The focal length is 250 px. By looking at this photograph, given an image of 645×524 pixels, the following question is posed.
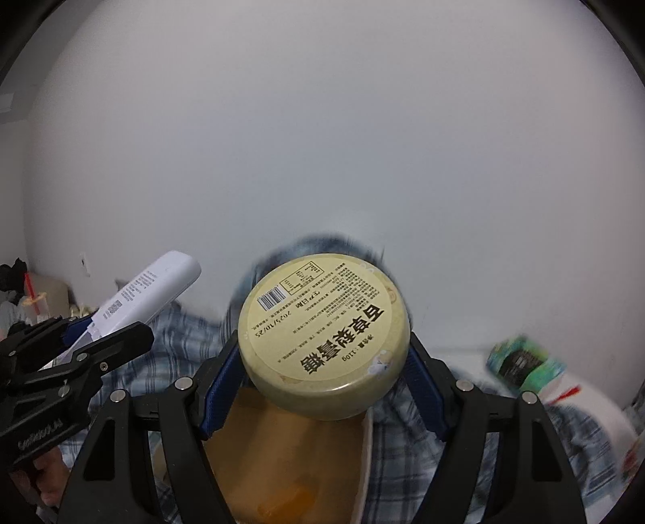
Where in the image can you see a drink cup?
[32, 302]

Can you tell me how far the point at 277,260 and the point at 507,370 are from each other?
40.7 cm

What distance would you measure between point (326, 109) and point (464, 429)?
430 millimetres

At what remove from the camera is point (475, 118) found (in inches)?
11.70

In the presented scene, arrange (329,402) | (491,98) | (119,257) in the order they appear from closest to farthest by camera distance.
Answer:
(329,402)
(491,98)
(119,257)

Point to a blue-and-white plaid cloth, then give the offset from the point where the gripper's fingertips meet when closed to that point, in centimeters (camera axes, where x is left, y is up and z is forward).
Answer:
(411, 463), offset (-10.6, -19.5, 8.4)

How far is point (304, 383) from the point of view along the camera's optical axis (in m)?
0.078

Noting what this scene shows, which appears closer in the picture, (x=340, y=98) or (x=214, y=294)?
(x=340, y=98)

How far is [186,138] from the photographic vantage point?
40.9 cm

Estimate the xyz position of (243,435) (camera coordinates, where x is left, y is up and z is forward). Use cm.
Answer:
(10.6, -22.4, 26.9)

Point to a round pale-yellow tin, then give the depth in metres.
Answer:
(323, 339), 0.089 metres

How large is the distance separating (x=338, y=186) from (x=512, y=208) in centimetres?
31.6

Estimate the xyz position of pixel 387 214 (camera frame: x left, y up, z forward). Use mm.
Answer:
(-108, 90, 389)

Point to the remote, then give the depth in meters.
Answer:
[149,290], 0.134 meters

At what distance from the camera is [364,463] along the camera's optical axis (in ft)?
0.670

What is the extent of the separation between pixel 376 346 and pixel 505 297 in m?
0.454

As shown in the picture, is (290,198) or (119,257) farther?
(119,257)

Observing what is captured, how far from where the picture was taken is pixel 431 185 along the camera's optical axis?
1.173ft

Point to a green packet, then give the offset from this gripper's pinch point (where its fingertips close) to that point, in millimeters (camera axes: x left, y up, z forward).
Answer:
[524, 363], offset (-325, -115, 147)

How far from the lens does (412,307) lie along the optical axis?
0.435 meters

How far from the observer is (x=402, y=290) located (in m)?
0.429

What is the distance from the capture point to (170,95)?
377 millimetres
